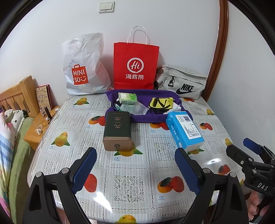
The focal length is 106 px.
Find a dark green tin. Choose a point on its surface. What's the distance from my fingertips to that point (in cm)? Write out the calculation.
Where the fingertips would meet: at (135, 147), depth: about 13.1 cm
Dark green tin: at (117, 130), depth: about 29.9 cm
Forward = object depth - fingertip depth = 29.9 - 13.1 = 16.8 cm
Right of the fingertips: about -5.1 cm
Down from the fingertips: about -0.4 cm
Straight-line distance = sqrt(forward^2 + right^2 + down^2) = sqrt(16.8^2 + (-5.1)^2 + (-0.4)^2) = 17.6 cm
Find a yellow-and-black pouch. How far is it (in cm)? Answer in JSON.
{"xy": [160, 103], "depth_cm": 45.5}
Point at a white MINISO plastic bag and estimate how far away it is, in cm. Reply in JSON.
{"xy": [84, 69], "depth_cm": 40.1}
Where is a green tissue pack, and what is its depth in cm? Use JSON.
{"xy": [128, 98], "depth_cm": 41.9}
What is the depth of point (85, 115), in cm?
41.4
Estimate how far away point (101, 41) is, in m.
0.36
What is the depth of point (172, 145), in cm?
35.2
